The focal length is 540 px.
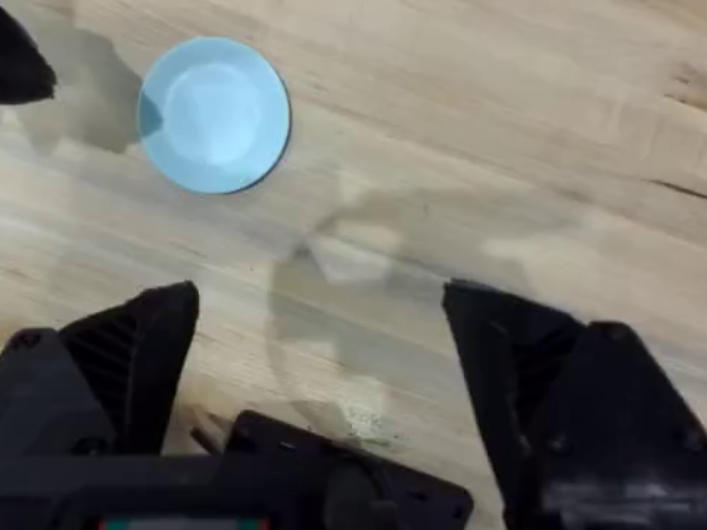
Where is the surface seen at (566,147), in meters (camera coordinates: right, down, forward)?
(0.157, -0.087, 0.411)

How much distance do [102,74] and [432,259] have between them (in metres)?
0.290

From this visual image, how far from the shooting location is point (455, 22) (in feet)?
1.305

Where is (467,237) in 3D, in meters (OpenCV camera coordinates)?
(0.086, -0.021, 0.419)

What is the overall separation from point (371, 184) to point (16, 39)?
24.5 centimetres

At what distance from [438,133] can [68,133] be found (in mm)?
284

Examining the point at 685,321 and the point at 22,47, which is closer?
the point at 22,47

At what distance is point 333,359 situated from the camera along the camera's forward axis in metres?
0.430

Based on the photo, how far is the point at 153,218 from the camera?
0.412m

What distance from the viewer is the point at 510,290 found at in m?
0.426

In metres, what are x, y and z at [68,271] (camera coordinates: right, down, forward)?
(-0.228, 0.005, 0.416)

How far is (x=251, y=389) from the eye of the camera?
432 mm

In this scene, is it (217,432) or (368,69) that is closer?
(368,69)

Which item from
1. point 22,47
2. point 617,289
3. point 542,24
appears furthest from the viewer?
point 617,289

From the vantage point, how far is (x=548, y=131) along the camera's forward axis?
0.409 metres

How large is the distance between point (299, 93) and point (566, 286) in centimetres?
25.1

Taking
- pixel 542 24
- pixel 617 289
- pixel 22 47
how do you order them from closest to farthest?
1. pixel 22 47
2. pixel 542 24
3. pixel 617 289

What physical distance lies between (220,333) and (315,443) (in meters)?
0.117

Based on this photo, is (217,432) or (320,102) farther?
(217,432)

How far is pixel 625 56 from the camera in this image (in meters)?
0.403

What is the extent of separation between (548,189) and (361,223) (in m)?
0.142

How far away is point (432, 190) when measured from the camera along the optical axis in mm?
414

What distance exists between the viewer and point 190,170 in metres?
0.402
